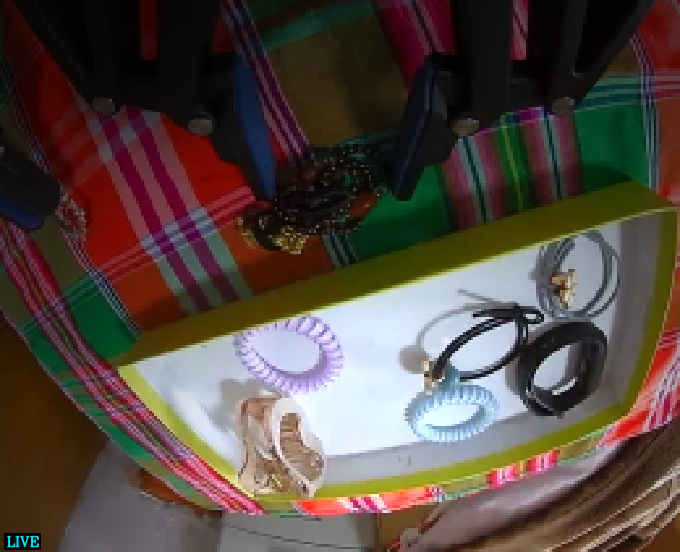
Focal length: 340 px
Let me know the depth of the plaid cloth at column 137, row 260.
Around 0.15 meters.

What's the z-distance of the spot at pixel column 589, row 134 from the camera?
Around 0.10 meters.

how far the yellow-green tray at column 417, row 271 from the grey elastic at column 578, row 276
Around 0.09 meters.

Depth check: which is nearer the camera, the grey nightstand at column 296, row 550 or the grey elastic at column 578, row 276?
The grey elastic.

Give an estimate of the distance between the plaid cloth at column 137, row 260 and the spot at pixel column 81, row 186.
Around 0.05 meters.

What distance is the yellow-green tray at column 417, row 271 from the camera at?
Around 0.11 meters.

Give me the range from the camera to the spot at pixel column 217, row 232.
Around 0.14 meters.

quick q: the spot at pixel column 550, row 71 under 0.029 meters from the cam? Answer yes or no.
No.

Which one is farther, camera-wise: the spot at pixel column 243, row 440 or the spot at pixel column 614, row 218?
The spot at pixel column 243, row 440.

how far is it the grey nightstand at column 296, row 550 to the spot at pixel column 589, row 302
Around 0.82 meters.

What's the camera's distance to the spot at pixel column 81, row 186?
Around 0.13 meters.

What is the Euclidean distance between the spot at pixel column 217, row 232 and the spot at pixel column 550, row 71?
Around 0.14 meters.

